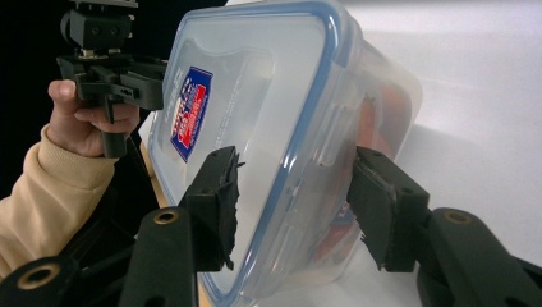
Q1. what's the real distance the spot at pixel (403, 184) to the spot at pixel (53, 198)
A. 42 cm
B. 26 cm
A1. A. 42 cm

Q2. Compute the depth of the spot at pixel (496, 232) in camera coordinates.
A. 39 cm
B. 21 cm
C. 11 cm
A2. C. 11 cm

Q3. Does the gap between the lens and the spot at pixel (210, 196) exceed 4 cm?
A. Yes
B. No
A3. A. Yes

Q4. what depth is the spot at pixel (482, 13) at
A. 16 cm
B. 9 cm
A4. A. 16 cm

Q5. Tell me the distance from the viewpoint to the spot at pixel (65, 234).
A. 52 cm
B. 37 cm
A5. B. 37 cm

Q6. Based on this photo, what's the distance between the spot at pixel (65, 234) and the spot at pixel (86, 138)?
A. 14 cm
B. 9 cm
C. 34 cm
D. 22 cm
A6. A. 14 cm

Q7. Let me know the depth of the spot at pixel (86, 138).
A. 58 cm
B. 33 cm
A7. B. 33 cm

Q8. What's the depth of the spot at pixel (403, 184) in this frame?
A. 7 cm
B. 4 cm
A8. A. 7 cm

